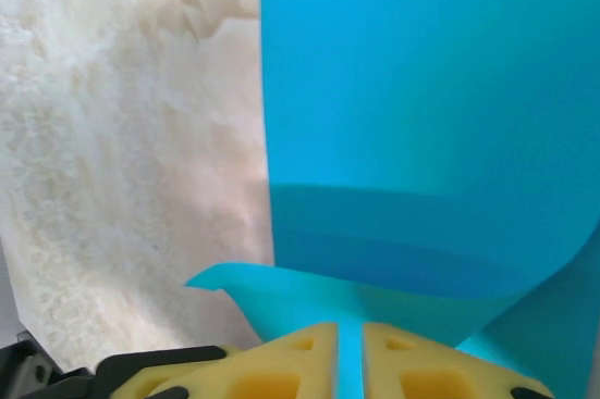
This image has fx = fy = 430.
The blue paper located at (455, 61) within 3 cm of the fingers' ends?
no

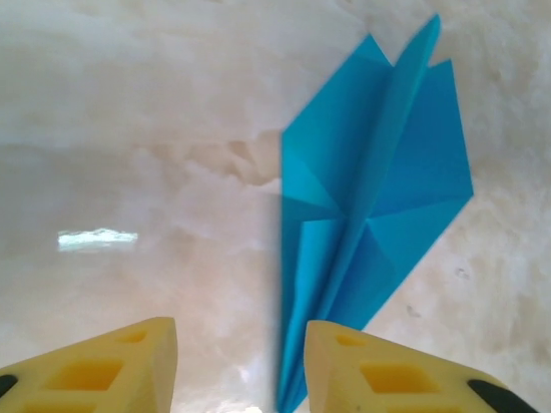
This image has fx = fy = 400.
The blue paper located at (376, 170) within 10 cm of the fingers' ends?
no

